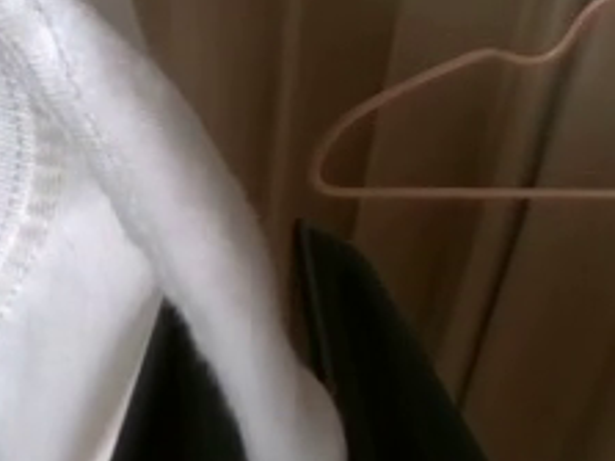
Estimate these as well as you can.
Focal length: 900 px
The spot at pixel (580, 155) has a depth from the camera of 97.4 centimeters.
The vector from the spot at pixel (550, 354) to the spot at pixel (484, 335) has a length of 9.0 centimeters.
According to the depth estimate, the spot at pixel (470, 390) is 126.1 centimeters from the camera.
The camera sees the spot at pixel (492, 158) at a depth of 106.4 centimeters.
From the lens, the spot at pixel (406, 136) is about 114.4 centimeters away.
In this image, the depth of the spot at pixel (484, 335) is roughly 119.3 centimeters.
